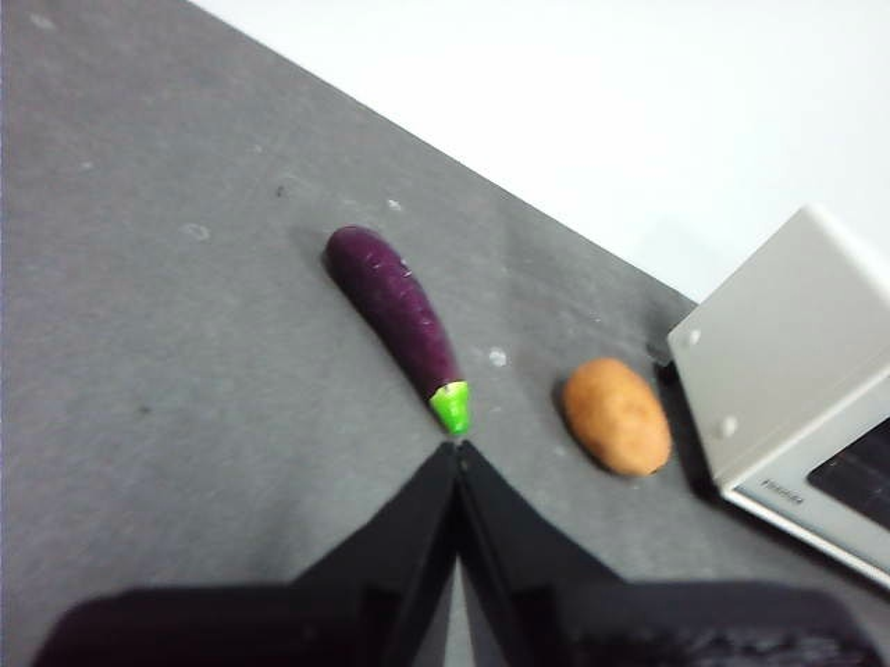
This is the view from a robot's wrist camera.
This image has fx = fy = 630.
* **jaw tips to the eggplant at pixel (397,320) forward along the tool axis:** 27.8 cm.
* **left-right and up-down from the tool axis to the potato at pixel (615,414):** Right 10.9 cm, then down 13.3 cm.
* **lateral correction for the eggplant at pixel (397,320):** Left 3.9 cm.
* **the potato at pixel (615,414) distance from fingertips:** 33.1 cm.
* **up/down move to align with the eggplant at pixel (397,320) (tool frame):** Down 6.2 cm.
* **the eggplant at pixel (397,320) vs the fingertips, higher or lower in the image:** Higher.
